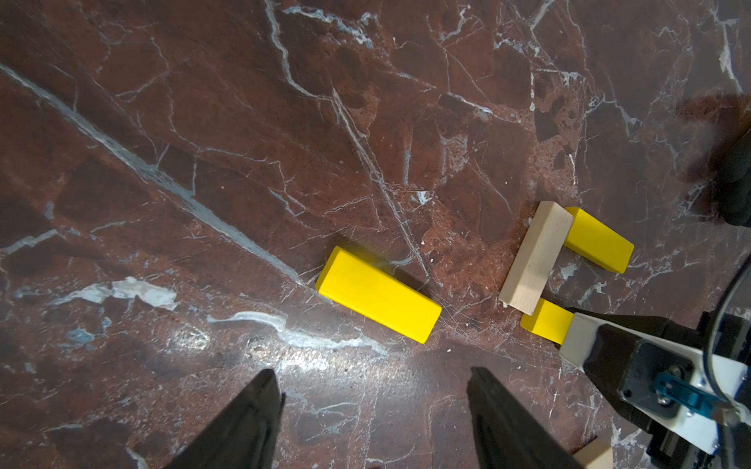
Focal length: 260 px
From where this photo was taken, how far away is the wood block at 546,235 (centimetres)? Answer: Depth: 22.1 centimetres.
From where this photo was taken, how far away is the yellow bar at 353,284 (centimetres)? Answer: Depth: 17.3 centimetres.
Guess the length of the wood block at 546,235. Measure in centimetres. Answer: It's 8.9 centimetres long.
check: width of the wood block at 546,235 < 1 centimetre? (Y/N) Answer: N
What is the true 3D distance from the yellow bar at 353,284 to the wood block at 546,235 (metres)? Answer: Around 0.168 metres.
